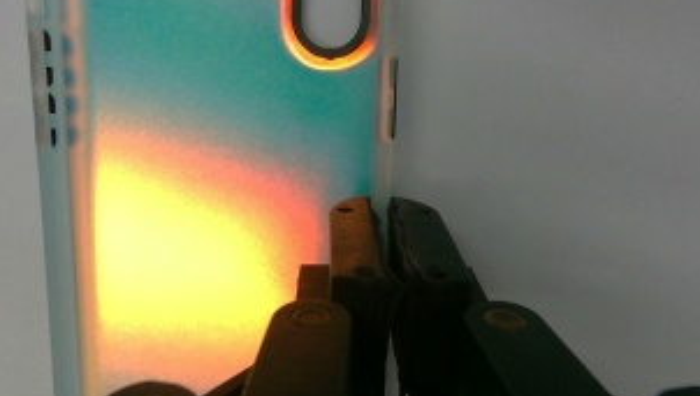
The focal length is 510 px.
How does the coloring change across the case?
Teal fading into orange and yellow

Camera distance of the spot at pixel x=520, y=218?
4.2 inches

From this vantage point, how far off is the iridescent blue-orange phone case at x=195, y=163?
4.3 inches

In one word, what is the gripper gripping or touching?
Case

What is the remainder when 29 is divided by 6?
The remainder is 5, since 6 times 4 is 24.

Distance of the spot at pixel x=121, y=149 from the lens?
4.3 inches

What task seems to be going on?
Grasping a phone case by its edge

